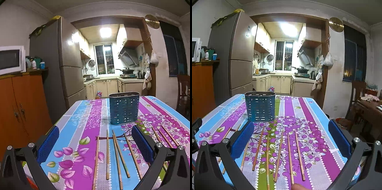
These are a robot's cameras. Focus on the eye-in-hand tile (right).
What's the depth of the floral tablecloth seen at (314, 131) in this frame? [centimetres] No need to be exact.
I'd estimate 38 centimetres.
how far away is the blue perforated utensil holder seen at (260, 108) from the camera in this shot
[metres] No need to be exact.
0.41 metres from the camera.
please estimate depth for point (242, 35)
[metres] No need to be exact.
Roughly 0.89 metres.
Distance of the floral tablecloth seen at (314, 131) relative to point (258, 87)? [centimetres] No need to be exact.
Somewhere around 186 centimetres.
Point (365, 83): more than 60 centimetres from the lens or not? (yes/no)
yes
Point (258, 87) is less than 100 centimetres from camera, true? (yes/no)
no
